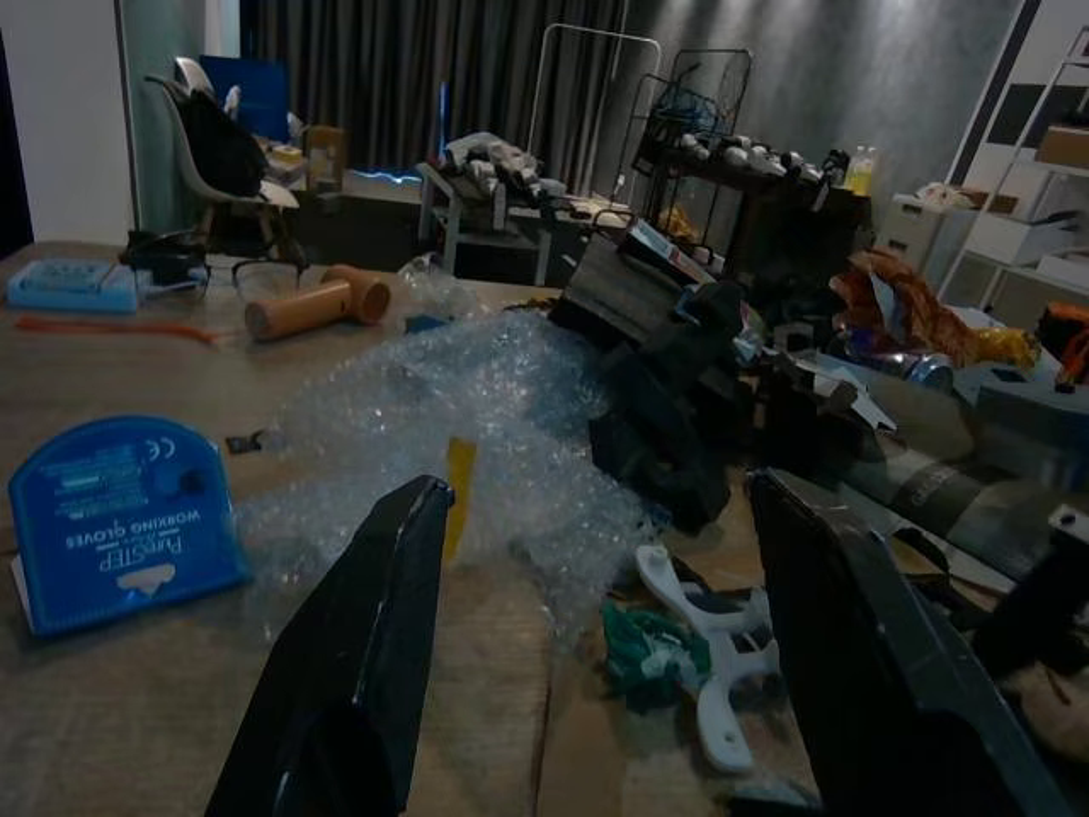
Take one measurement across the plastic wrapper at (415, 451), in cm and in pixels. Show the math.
True size ≈ 17.2 cm
Opposite edges: (278, 424), (635, 495)
Size in pixels = √((635 - 278)² + (495 - 424)²) = 364 px
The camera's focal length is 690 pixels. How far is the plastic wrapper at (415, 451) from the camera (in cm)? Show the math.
Distance = focal length × true size / size in pixels = 690 × 17.2 / 364 = 32.6 cm
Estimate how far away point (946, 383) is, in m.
0.580
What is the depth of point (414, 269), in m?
0.598
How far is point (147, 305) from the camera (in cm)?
52.8
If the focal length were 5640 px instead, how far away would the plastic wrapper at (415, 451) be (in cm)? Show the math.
Distance = focal length × true size / size in pixels = 5640 × 17.2 / 364 = 266.5 cm
